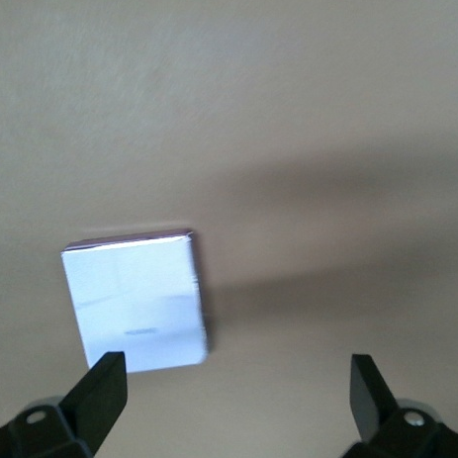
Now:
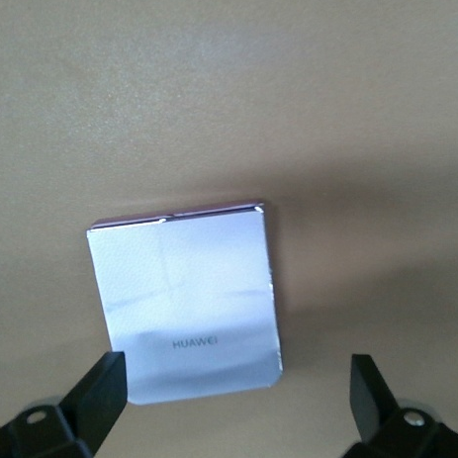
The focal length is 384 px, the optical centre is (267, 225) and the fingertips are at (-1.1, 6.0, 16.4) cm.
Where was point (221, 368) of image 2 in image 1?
[160, 350]
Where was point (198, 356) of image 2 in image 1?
[143, 341]
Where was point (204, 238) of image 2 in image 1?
[146, 259]
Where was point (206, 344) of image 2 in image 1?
[149, 333]
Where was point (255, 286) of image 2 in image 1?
[183, 292]
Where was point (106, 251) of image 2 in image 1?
[76, 267]
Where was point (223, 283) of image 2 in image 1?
[160, 290]
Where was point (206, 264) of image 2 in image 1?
[148, 277]
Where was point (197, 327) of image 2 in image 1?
[142, 321]
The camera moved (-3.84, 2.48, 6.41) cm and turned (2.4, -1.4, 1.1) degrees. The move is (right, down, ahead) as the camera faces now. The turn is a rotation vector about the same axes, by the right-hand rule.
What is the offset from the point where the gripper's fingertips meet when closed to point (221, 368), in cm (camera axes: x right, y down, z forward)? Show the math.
In image 1: (160, 350)
Lens distortion: small
Corrected for the turn = (160, 350) rotated by (-2.4, 1.4, -1.1) degrees = (171, 369)
Parallax in x = 171 - 221 = -50 px
Pixels from centre = 171 - 267 = -96 px
Depth = (focal length * move right - pixels from centre * move ahead) / parallax = (384 * (-3.84) - (-96) * 6.41) / (-50) = (-1474.56 - (-615.36)) / (-50) = -859.2 / (-50) = 17.2 cm
Right of the camera = (x - centre x) * depth / focal length = (221 - 267) * 17.2 / 384 = -2.1 cm
Down from the camera = (y - centre y) * depth / focal length = (368 - 225) * 17.2 / 384 = 6.4 cm
From the fingertips = (right, down, depth) - fingertips = (-2.1, 6.4, 17.2) - (-1.1, 6.0, 16.4) = (-1.0, 0.4, 0.8) cm
Would the fingertips close on that exact spot? maybe
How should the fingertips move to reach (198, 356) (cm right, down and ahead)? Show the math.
In image 1: (143, 341)
Lens distortion: small
Corrected for the turn = (143, 341) rotated by (-2.4, 1.4, -1.1) degrees = (154, 360)
Parallax in x = 154 - 198 = -44 px
Pixels from centre = 154 - 267 = -113 px
Depth = (focal length * move right - pixels from centre * move ahead) / parallax = (384 * (-3.84) - (-113) * 6.41) / (-44) = (-1474.56 - (-724.33)) / (-44) = -750.23 / (-44) = 17.1 cm
Right of the camera = (x - centre x) * depth / focal length = (198 - 267) * 17.1 / 384 = -3.1 cm
Down from the camera = (y - centre y) * depth / focal length = (356 - 225) * 17.1 / 384 = 5.8 cm
From the fingertips = (right, down, depth) - fingertips = (-3.1, 5.8, 17.1) - (-1.1, 6.0, 16.4) = (-2.0, -0.2, 0.7) cm
Would the fingertips close on that exact spot? maybe
